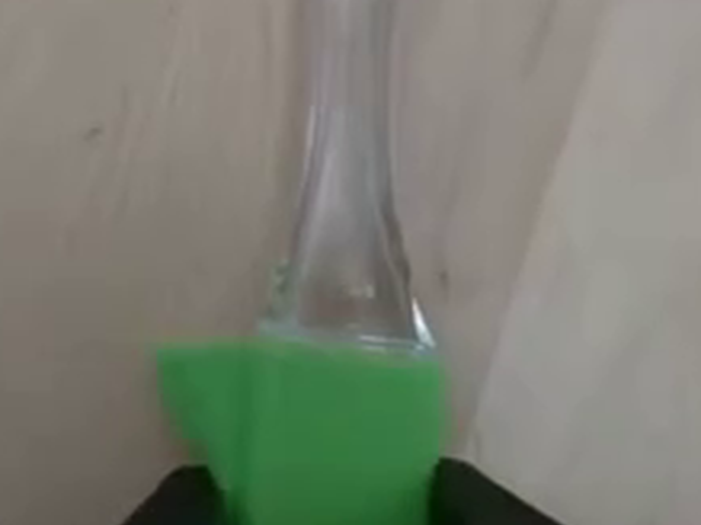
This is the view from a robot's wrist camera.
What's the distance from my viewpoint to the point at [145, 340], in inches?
3.0
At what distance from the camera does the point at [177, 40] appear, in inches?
3.1
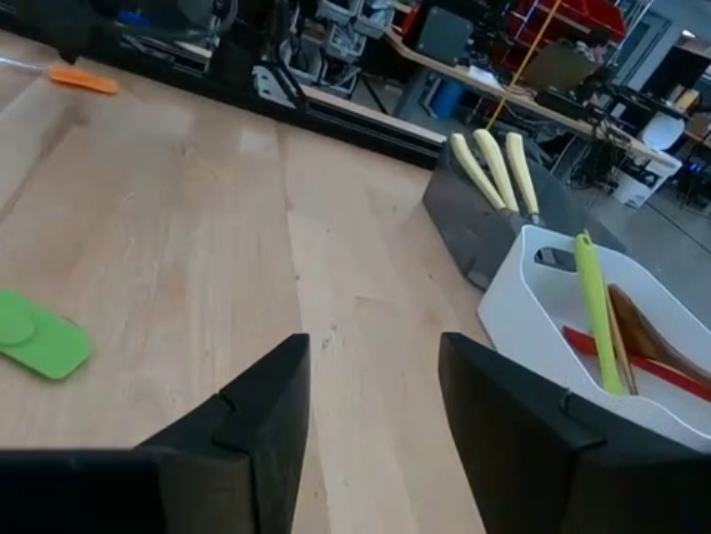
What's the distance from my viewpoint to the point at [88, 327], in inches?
9.6
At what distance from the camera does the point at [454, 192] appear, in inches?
19.8
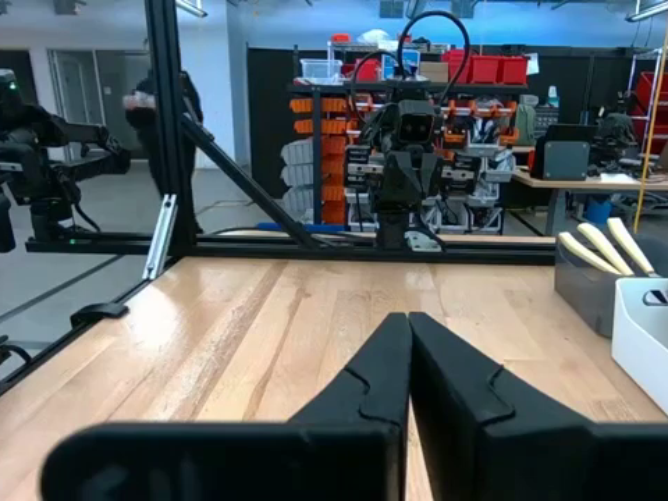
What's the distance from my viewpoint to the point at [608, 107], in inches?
168.2
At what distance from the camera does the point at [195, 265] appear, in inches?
29.4
